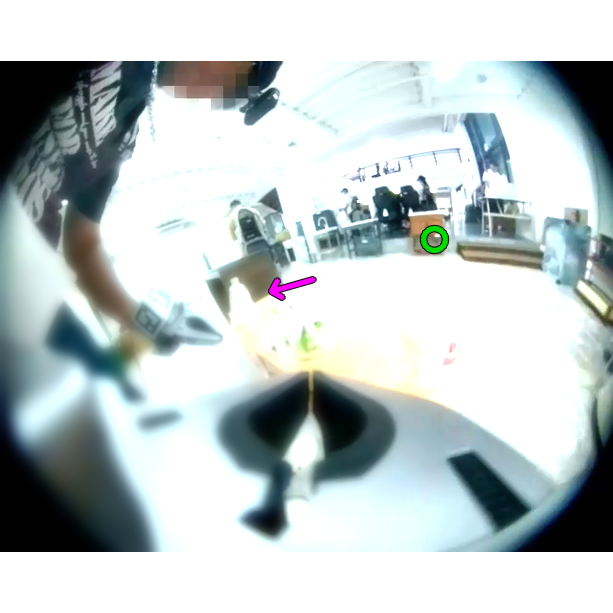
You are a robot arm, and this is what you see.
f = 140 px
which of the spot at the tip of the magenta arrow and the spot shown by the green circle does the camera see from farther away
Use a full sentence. Looking at the spot at the tip of the magenta arrow and the spot shown by the green circle, the one further back is the spot shown by the green circle.
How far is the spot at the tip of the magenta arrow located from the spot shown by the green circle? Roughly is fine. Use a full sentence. The segment joining the spot at the tip of the magenta arrow and the spot shown by the green circle has a length of 2.9 metres.
